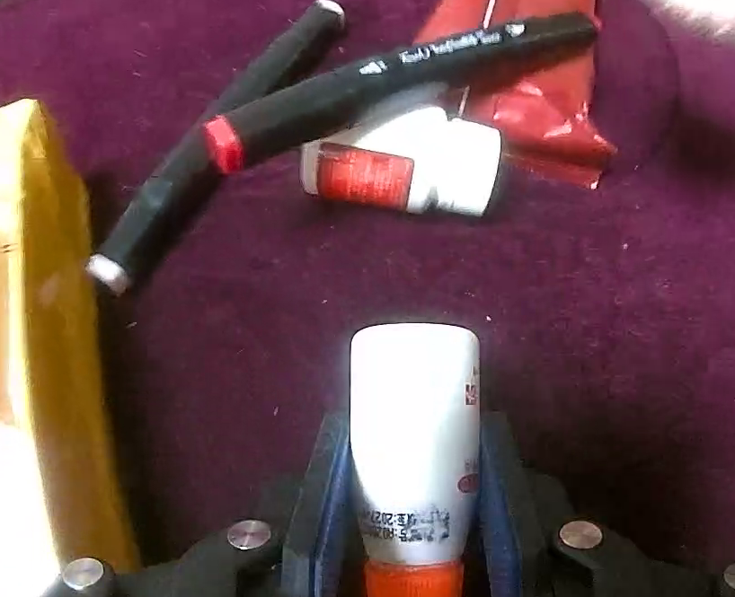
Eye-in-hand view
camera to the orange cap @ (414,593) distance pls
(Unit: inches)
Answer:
Roughly 3.7 inches from the viewpoint.
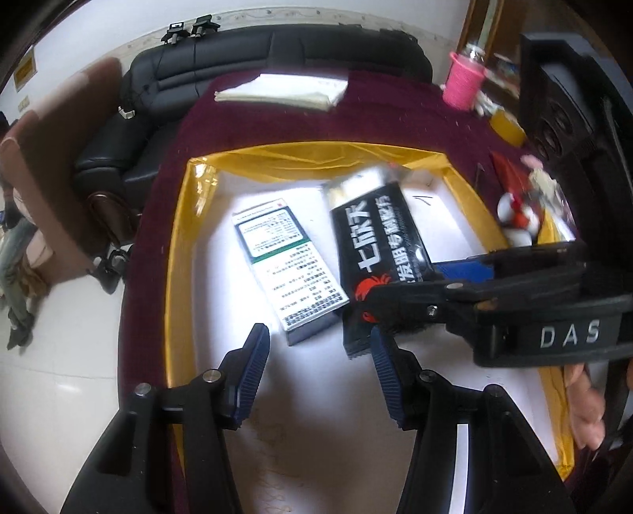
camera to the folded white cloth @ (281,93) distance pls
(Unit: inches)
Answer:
Roughly 11.6 inches from the viewpoint.
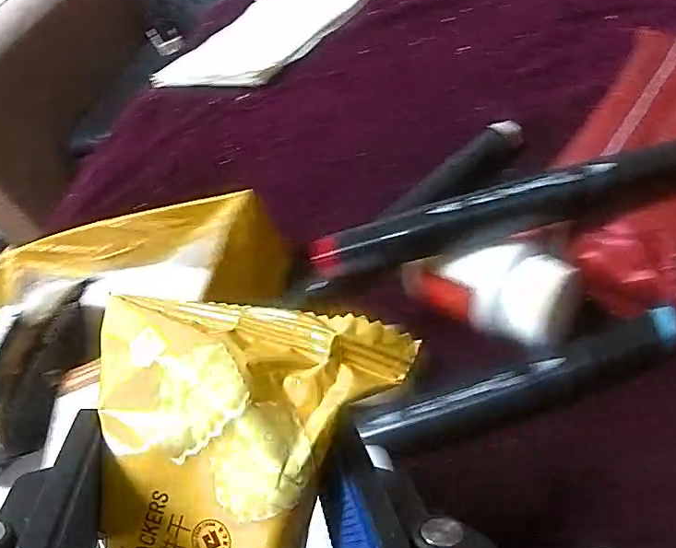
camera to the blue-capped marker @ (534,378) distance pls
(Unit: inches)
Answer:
Roughly 7.0 inches from the viewpoint.
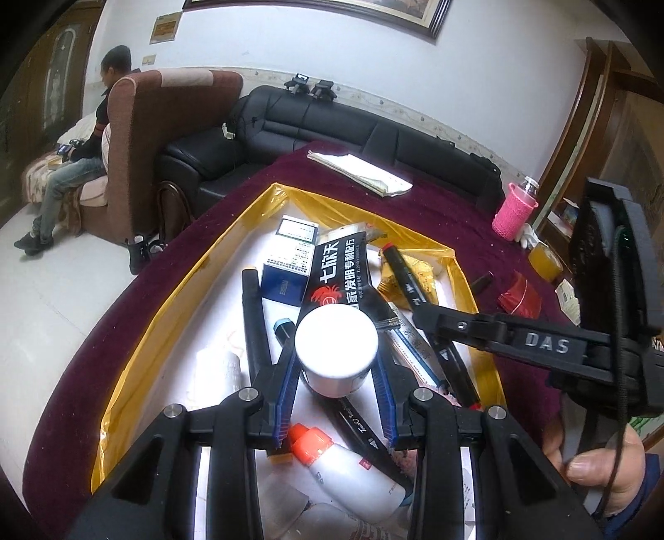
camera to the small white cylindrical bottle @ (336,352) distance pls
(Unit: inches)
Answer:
Roughly 3.8 inches from the viewpoint.
